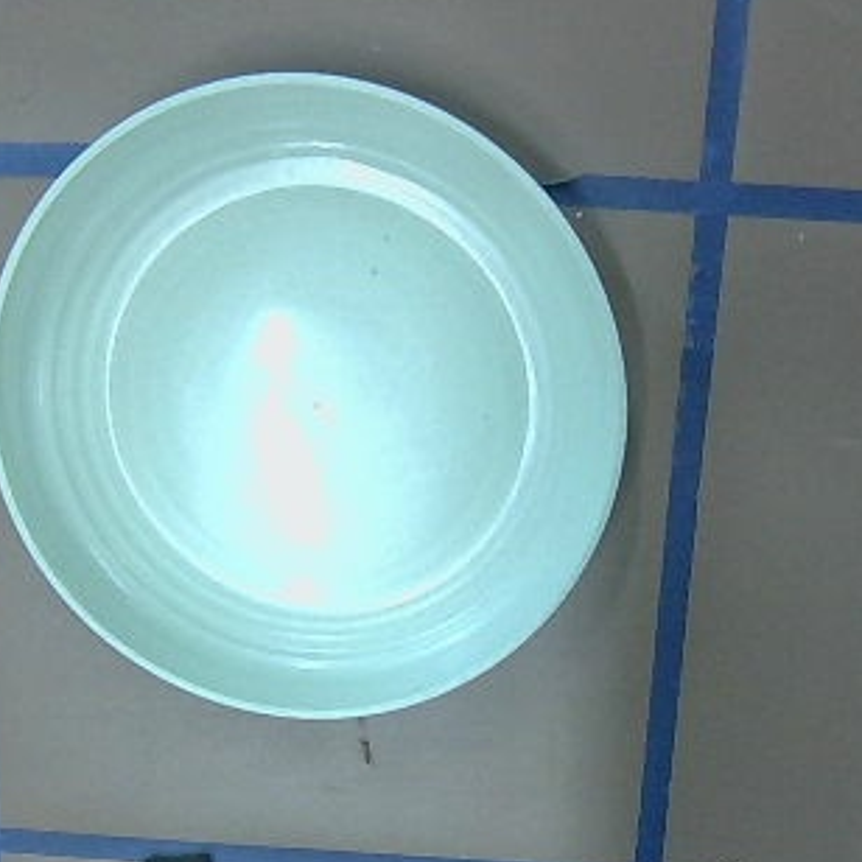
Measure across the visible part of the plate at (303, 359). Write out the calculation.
True span ≈ 19.6 cm
Edge pixels: (305, 74), (305, 715)
Span in pixels = 715 - 74 = 641 px
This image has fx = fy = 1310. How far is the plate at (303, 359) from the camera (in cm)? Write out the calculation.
Depth = focal length * true span / span in pixels = 1310 * 19.6 / 641 = 40.1 cm
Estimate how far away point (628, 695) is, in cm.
44.8
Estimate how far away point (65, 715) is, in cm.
45.7
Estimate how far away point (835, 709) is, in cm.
44.7
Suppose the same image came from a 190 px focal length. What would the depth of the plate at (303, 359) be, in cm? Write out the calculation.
Depth = focal length * true span / span in pixels = 190 * 19.6 / 641 = 5.8 cm
